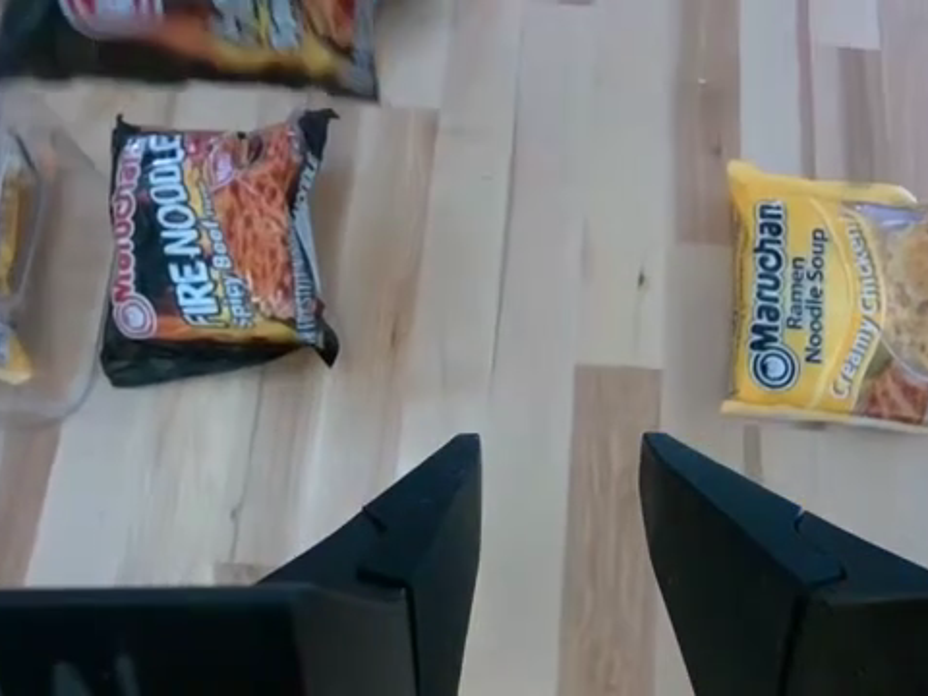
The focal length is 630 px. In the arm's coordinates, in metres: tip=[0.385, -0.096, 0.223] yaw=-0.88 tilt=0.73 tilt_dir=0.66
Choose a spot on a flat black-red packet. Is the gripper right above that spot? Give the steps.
Flat black-red packet: pixel (217, 254)
Where the gripper would land: (513, 558)
Gap right in the image ≈ -0.145 m
Gap up in the image ≈ 0.135 m
Image right, in the arm's axes = (cos(yaw), sin(yaw)) = (cos(-0.88), sin(-0.88)) = (0.637, -0.771)
Image up, in the arm's axes = (-sin(yaw), cos(yaw)) = (0.771, 0.637)
Move = gap right × image right + gap up × image up = -0.145 × (0.637, -0.771) + 0.135 × (0.771, 0.637) = (0.012, 0.198) m
Goal = tip + move = (0.385, -0.096) + (0.012, 0.198) = (0.397, 0.102) m
Length of the move = √(0.012² + 0.198²) = 0.198 m
Lined up (within 0.02 m)? 0.198 ≥ 0.02, so no
